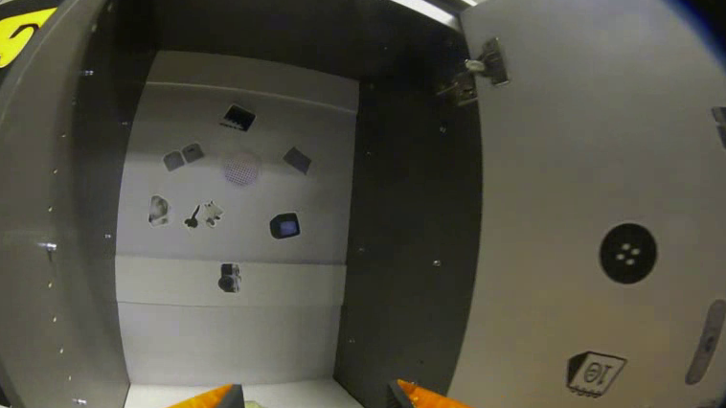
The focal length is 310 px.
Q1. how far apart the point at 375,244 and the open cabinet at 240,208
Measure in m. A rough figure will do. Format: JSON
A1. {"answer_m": 0.21}

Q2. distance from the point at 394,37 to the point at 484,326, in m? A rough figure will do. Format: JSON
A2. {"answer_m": 0.38}

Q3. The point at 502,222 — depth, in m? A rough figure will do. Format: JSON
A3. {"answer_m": 0.25}

